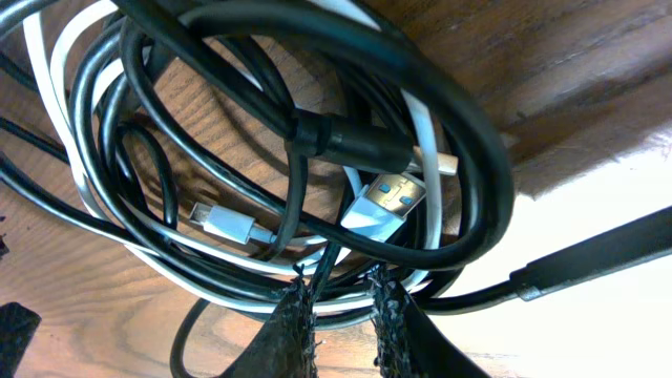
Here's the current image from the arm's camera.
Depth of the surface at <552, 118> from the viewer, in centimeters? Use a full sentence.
The z-distance from the camera to the surface at <552, 118> is 7.7 cm.
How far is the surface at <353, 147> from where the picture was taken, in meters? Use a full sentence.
Along the camera's viewing axis, the surface at <353, 147> is 0.066 m out.
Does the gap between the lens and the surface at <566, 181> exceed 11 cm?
No
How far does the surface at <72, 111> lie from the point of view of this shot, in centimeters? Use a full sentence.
The range from the camera to the surface at <72, 111> is 9.3 cm.
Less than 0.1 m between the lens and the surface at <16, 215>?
No
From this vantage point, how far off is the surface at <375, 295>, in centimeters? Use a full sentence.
The estimated depth of the surface at <375, 295> from the camera is 9.0 cm.
